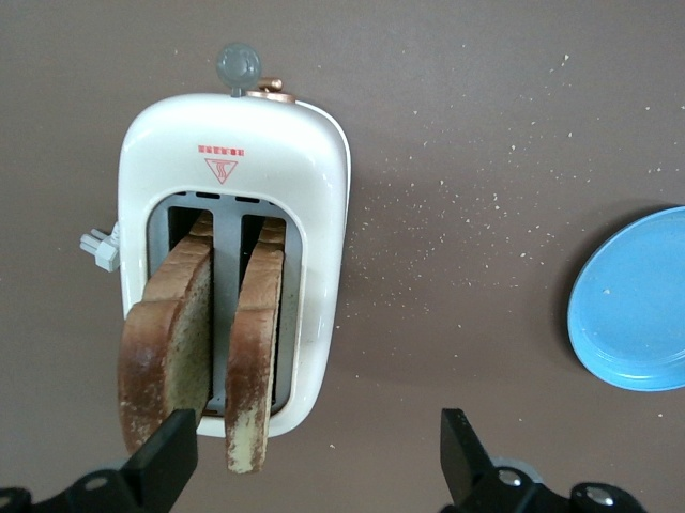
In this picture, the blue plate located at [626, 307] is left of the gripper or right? It's right for the blue plate located at [626, 307].
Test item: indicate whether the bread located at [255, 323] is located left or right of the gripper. Should be left.
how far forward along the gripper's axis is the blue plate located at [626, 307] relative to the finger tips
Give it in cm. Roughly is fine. Approx. 26 centimetres.
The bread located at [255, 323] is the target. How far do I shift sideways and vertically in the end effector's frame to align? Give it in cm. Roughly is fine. You'd move 3 centimetres left and 3 centimetres up.
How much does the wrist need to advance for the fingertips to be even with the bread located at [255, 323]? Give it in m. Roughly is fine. Roughly 0.02 metres.
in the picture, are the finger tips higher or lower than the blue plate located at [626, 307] In the picture, the finger tips appear lower than the blue plate located at [626, 307].
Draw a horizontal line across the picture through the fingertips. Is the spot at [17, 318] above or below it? In the picture, the spot at [17, 318] is above the fingertips.
